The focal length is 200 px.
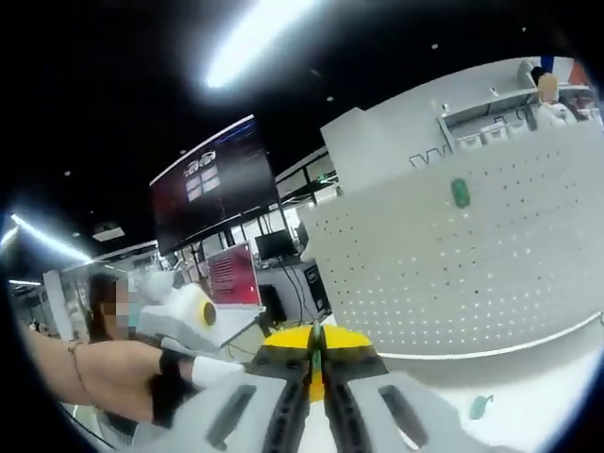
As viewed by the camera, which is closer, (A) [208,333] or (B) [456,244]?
(A) [208,333]

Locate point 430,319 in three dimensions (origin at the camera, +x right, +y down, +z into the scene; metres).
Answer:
(0.215, 0.162, 0.298)

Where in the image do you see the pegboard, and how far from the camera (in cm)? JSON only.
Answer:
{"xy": [444, 274], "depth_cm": 27.3}

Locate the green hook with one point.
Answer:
(318, 363)

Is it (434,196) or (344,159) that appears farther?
(344,159)

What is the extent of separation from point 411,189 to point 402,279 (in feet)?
0.519

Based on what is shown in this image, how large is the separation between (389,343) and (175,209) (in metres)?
0.845

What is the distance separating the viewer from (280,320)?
250.6 cm

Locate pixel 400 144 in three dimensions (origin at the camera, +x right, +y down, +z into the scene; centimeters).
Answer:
(120.8, -121.7, 241.9)

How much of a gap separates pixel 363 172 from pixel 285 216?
8.896 feet

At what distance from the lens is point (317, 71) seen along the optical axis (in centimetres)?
174.3

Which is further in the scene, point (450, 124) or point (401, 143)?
point (401, 143)

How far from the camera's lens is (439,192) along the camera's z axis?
0.255m

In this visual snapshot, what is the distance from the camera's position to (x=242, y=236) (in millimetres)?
5714

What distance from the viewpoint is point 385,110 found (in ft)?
7.919

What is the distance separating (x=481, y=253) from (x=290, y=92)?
2602 mm

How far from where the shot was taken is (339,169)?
9.675ft

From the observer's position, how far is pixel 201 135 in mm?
2242

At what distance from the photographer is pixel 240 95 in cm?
183.9
